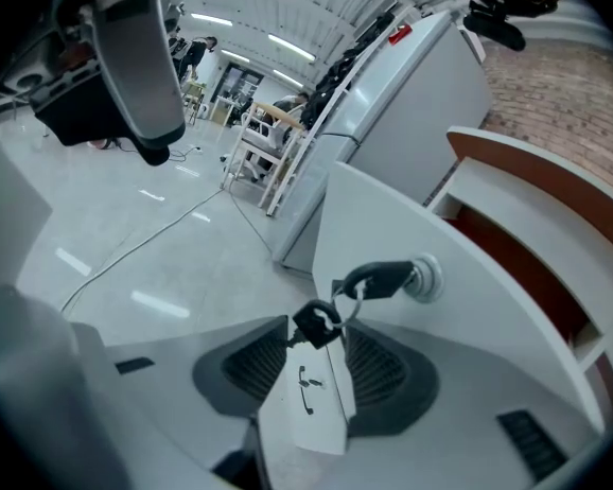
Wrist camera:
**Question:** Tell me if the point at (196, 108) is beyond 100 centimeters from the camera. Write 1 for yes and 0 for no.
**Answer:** 1

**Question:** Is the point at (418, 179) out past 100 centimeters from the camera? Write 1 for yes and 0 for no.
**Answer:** 0

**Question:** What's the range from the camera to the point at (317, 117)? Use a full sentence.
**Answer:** Looking through the camera, the point at (317, 117) is about 85.1 centimeters away.

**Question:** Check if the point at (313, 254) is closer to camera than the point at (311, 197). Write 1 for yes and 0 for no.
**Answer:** 0

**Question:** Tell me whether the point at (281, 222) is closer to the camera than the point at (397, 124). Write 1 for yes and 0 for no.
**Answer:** 0

